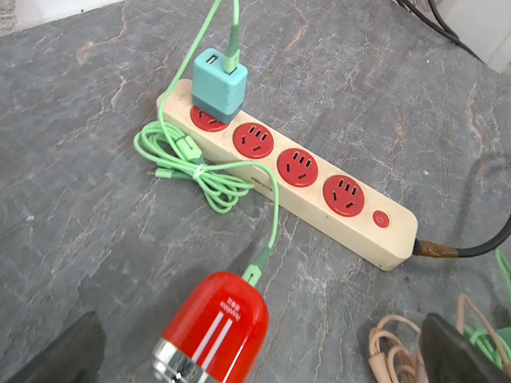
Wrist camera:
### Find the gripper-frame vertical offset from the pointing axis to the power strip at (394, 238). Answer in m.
Go 0.080 m down.

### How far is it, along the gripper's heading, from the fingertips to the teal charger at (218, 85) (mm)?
The teal charger at (218, 85) is 178 mm ahead.

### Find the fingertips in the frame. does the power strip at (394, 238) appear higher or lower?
The power strip at (394, 238) is higher in the frame.

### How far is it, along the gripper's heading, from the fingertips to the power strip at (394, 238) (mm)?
The power strip at (394, 238) is 131 mm ahead.

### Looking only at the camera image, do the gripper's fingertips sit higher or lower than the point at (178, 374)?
In the camera image, the gripper's fingertips appear higher than the point at (178, 374).

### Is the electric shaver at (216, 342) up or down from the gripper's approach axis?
Shift down.

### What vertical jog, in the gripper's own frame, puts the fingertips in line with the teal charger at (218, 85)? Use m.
Go 0.024 m up.

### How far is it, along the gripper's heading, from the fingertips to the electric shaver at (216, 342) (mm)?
The electric shaver at (216, 342) is 53 mm ahead.

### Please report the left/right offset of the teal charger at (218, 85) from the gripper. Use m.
Probably 0.035 m left.

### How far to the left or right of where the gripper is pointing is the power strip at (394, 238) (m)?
Something like 0.104 m right.

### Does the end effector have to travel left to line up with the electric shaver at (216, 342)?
Yes.

